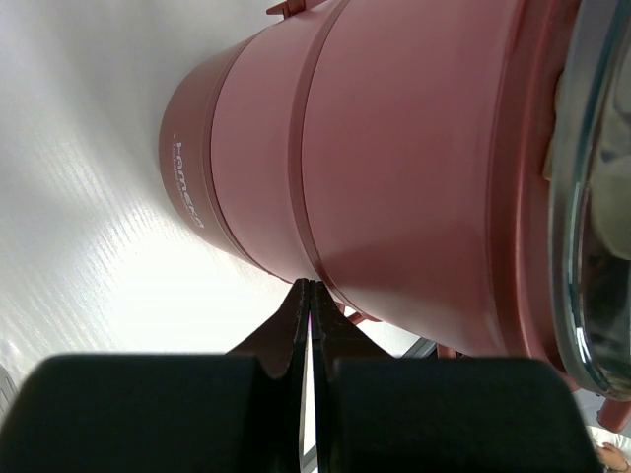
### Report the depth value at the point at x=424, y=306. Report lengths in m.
about 0.104 m

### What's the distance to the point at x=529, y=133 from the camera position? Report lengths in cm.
about 6.8 cm

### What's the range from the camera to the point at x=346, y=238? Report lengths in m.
about 0.115 m

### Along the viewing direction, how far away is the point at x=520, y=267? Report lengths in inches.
about 3.0 in

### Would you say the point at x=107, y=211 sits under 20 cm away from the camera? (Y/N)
N

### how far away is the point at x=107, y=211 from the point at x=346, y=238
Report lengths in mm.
about 185 mm

